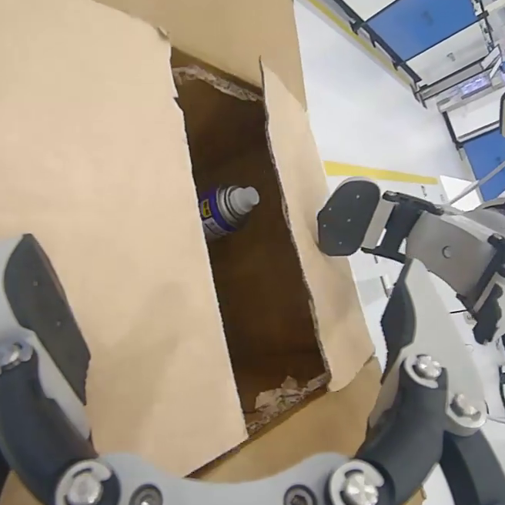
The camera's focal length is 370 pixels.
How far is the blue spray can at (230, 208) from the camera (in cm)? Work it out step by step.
True size ≈ 4.0 cm
Edge pixels: (225, 186), (235, 230)
Size in pixels = √((235 - 225)² + (230 - 186)²) = 45 px
Depth = focal length · true size / size in pixels = 370 · 4.0 / 45 = 32.9 cm
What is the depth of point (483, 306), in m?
0.218
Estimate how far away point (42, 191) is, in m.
0.147
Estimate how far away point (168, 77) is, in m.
0.215
